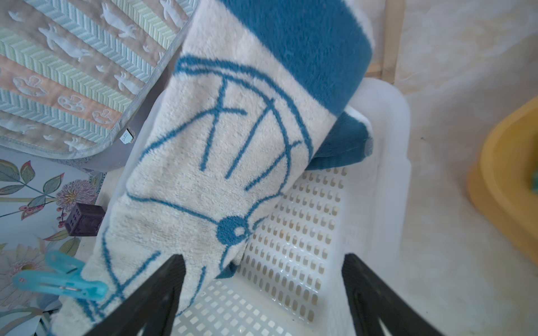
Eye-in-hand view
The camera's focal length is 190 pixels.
Q: lateral offset of the cartoon towel near column 271, row 65 from the end effector's fingertips. [cm] Number only. Use signs: + is right.
0.5

For alignment with the white basket near column 340, row 211, is a left correction of the hand required? Return a boolean.
false

Tell me whether the jaws would still fall short of the white basket near column 340, row 211 once pushed 26 cm along their axis. Return a boolean.
false

As viewed from the wrist camera, by how much is the cartoon towel near column 271, row 65 above or below the gripper's line? [cm] Number only. Count up as positive.
8.5

